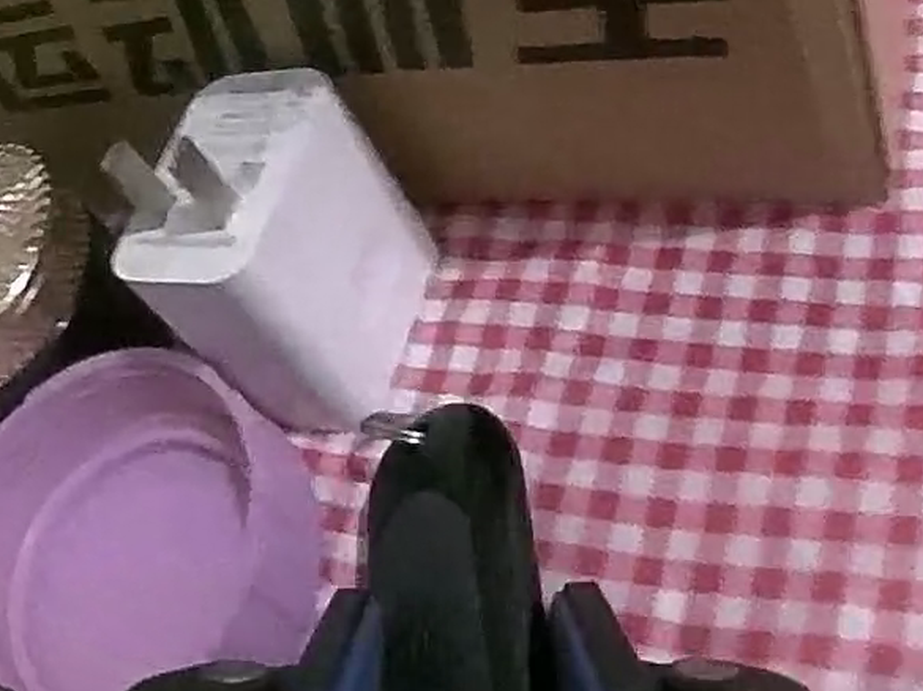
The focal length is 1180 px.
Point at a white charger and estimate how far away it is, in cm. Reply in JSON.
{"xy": [273, 237], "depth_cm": 17.6}
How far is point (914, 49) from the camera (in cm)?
20.2
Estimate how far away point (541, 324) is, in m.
0.20
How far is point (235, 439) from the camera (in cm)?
20.1
